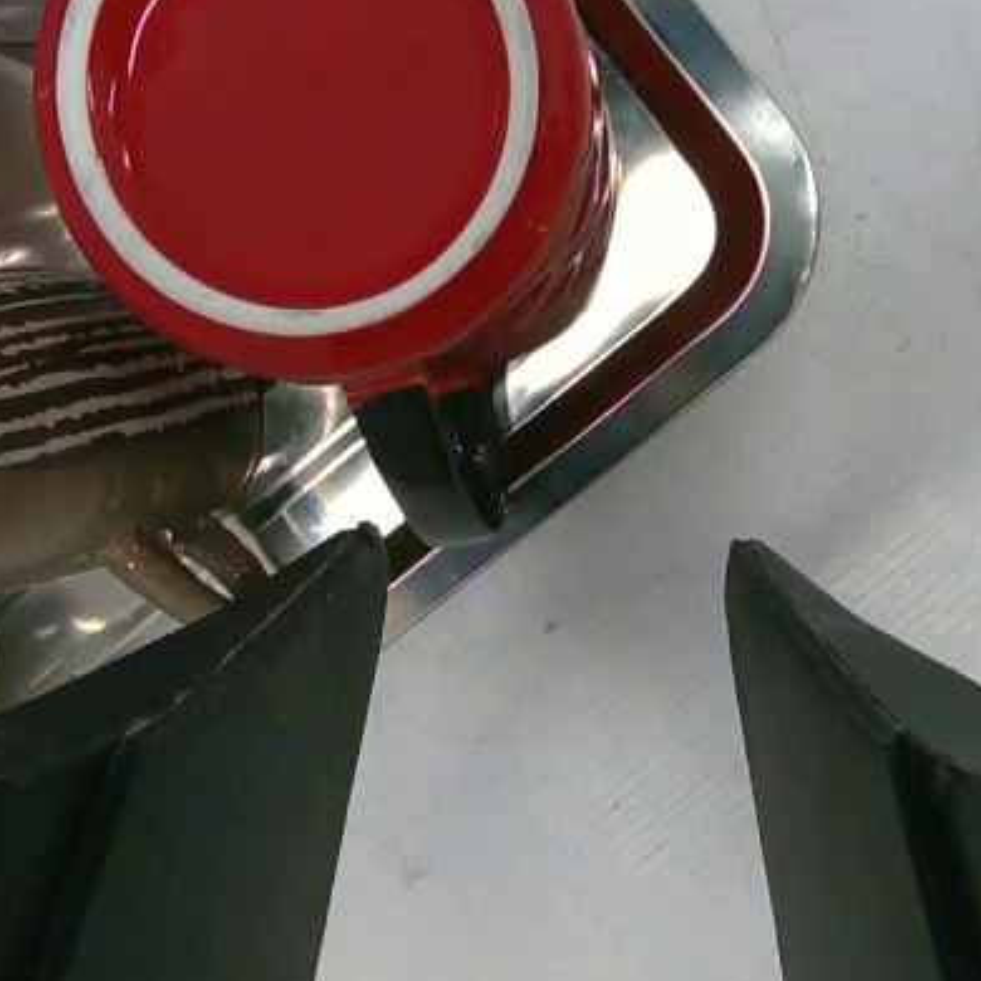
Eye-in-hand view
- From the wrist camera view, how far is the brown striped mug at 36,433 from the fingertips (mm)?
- 88mm
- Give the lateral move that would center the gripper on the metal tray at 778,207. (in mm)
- 44mm right
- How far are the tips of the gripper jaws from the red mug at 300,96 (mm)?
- 76mm
